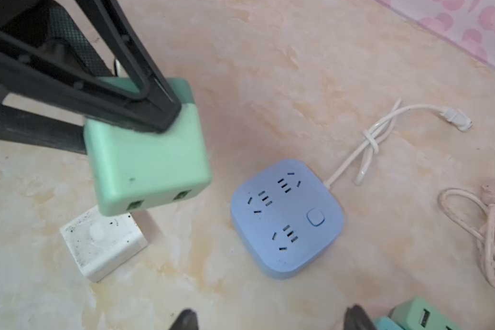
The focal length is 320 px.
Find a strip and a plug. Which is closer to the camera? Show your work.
Strip: pixel (285, 218), depth ≈ 31.8 cm
Plug: pixel (146, 163), depth ≈ 11.6 cm
Depths: 11.6 < 31.8
Closer: plug
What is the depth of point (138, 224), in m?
0.332
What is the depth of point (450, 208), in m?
0.377
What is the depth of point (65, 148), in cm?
13.1
